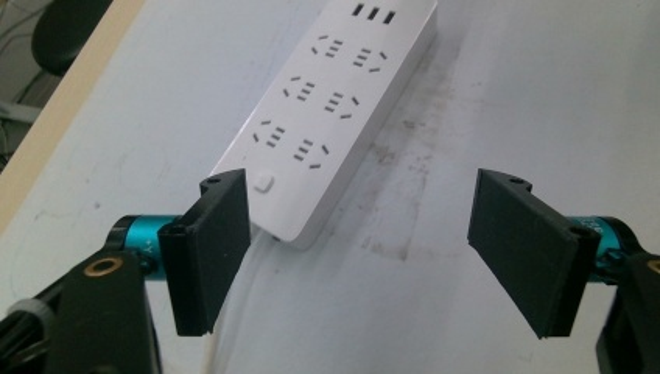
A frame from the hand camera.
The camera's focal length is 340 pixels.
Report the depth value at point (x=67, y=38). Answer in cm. 80.8 centimeters
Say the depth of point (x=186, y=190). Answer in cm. 28.5 centimeters
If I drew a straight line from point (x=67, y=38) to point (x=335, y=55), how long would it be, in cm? 87.9 centimeters
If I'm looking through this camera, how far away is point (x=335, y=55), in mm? 259 millimeters
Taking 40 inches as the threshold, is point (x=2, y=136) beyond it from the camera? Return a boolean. true
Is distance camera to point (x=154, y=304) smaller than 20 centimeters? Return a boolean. false
